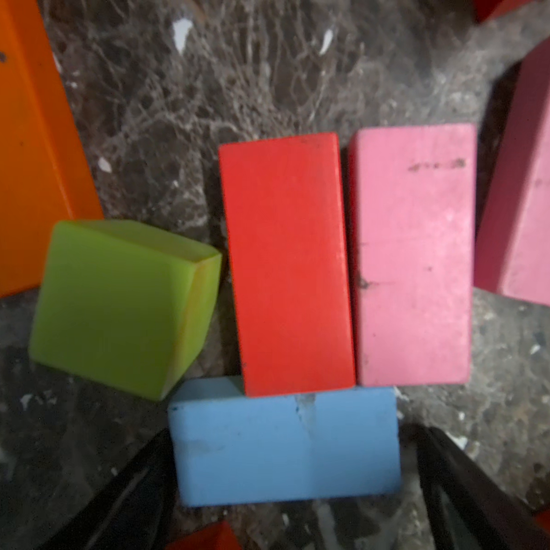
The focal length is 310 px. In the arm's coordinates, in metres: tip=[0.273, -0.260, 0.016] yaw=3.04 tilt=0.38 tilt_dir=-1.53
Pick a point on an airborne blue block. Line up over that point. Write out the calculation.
Airborne blue block: at (306, 445)
Spot straight below the gripper: (294, 440)
Error right in the image ≈ 0.003 m
Error up in the image ≈ 0.006 m
Image right, in the arm's axes = (cos(yaw), sin(yaw)) = (cos(3.04), sin(3.04)) = (-0.995, 0.101)
Image up, in the arm's axes = (-sin(yaw), cos(yaw)) = (-0.101, -0.995)
Move = error right · image right + error up · image up = 0.003 · (-0.995, 0.101) + 0.006 · (-0.101, -0.995) = (-0.004, -0.006) m
New position = tip + move = (0.273, -0.260) + (-0.004, -0.006) = (0.269, -0.266) m
Length of the move = √((-0.004)² + (-0.006)²) = 0.007 m
Lined up before moving (within 0.02 m)? 0.007 < 0.02, so yes
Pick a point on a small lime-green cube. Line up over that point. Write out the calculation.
Small lime-green cube: at (125, 304)
Spot straight below the gripper: (294, 440)
Error right in the image ≈ -0.033 m
Error up in the image ≈ 0.046 m
Image right, in the arm's axes = (cos(yaw), sin(yaw)) = (cos(3.04), sin(3.04)) = (-0.995, 0.101)
Image up, in the arm's axes = (-sin(yaw), cos(yaw)) = (-0.101, -0.995)
Move = error right · image right + error up · image up = -0.033 · (-0.995, 0.101) + 0.046 · (-0.101, -0.995) = (0.028, -0.049) m
New position = tip + move = (0.273, -0.260) + (0.028, -0.049) = (0.301, -0.309) m
Length of the move = √(0.028² + (-0.049)²) = 0.056 m
Lined up before moving (within 0.02 m)? 0.056 ≥ 0.02, so no
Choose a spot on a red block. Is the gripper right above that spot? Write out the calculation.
Red block: at (281, 176)
Spot straight below the gripper: (294, 440)
Error right in the image ≈ -0.002 m
Error up in the image ≈ 0.072 m
Image right, in the arm's axes = (cos(yaw), sin(yaw)) = (cos(3.04), sin(3.04)) = (-0.995, 0.101)
Image up, in the arm's axes = (-sin(yaw), cos(yaw)) = (-0.101, -0.995)
Move = error right · image right + error up · image up = -0.002 · (-0.995, 0.101) + 0.072 · (-0.101, -0.995) = (-0.005, -0.072) m
New position = tip + move = (0.273, -0.260) + (-0.005, -0.072) = (0.268, -0.332) m
Length of the move = √((-0.005)² + (-0.072)²) = 0.072 m
Lined up (within 0.02 m)? 0.072 ≥ 0.02, so no
